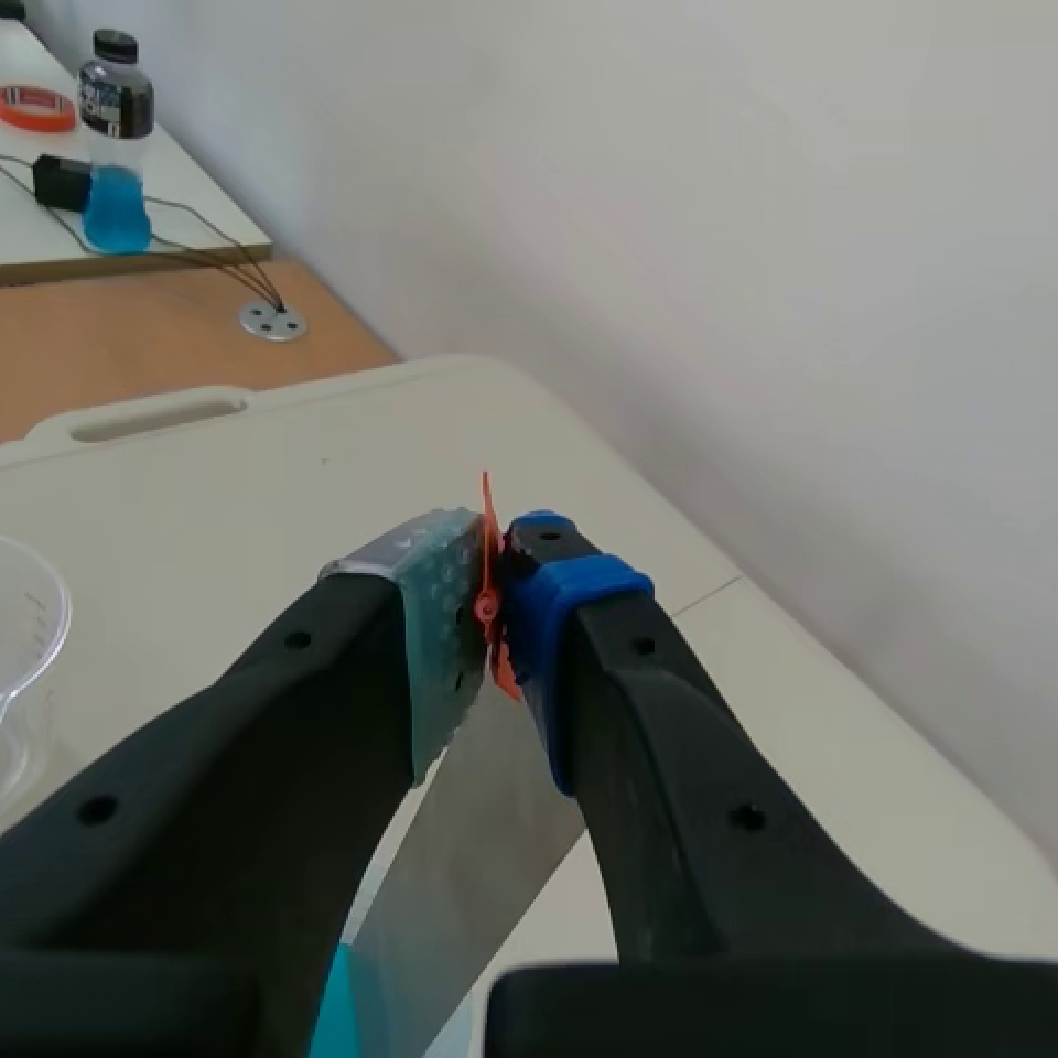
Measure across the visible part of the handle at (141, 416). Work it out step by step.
Physical size ≈ 12.6 cm
Opposite edges: (30, 438), (253, 394)
Size in the image = √((253 − 30)² + (438 − 394)²) = 227 px
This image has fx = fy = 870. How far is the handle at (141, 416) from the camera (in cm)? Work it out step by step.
Distance = focal length × physical size ÷ size in the image = 870 × 12.6 ÷ 227 = 48.3 cm
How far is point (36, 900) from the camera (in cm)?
5.4
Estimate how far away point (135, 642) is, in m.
0.397
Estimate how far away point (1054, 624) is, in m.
0.585
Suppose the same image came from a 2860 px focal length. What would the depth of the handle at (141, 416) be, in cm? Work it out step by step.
Distance = focal length × physical size ÷ size in the image = 2860 × 12.6 ÷ 227 = 158.7 cm
